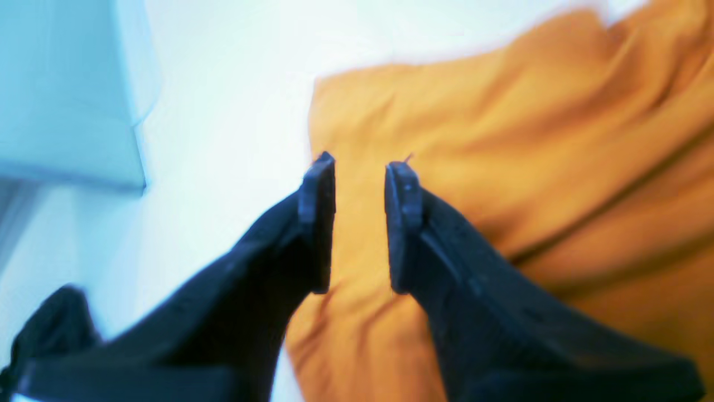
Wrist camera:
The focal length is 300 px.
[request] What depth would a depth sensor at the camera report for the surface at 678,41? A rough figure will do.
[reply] 6 inches
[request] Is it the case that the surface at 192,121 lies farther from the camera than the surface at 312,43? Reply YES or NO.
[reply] YES
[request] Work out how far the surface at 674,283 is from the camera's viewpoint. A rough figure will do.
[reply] 5 inches
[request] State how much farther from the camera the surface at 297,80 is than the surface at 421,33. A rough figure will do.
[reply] 2 inches
